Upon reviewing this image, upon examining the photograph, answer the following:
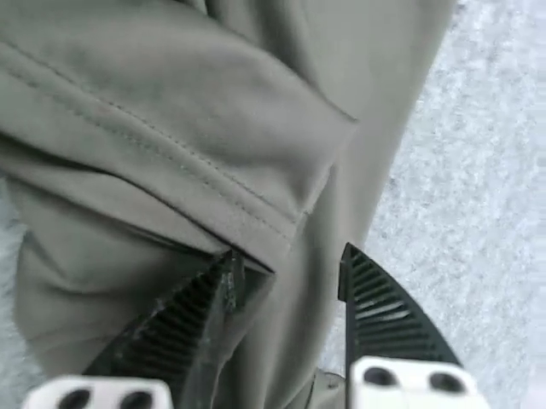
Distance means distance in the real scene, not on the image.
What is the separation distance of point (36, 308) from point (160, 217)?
1.80 inches

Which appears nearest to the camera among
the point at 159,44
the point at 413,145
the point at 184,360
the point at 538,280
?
the point at 184,360

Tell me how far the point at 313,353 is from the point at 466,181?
129 millimetres

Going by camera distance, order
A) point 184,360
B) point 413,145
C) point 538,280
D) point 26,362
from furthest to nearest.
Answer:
1. point 538,280
2. point 413,145
3. point 26,362
4. point 184,360

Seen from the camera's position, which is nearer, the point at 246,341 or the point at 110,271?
the point at 110,271

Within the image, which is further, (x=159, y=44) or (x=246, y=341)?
(x=246, y=341)

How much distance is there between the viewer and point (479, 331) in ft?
0.92

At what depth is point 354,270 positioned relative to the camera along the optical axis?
111 mm

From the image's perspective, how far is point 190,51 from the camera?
10.9 cm

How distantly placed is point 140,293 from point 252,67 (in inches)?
3.11

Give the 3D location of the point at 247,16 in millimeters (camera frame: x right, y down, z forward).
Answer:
(-6, -57, 120)

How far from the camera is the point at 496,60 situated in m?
0.19

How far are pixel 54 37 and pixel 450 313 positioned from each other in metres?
0.26

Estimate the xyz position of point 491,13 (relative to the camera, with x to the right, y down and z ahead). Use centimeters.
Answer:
(10.5, -8.7, 18.1)

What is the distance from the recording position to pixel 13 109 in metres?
0.10

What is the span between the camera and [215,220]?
0.12 metres

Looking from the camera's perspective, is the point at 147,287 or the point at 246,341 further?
the point at 246,341

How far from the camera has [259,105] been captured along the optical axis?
11.8 cm

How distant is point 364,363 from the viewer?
7.7cm

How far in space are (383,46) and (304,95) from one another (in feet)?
0.17

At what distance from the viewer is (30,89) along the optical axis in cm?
9.7

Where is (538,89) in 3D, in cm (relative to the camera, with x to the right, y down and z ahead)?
(15.2, -6.2, 21.8)

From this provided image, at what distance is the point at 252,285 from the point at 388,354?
2.56 inches
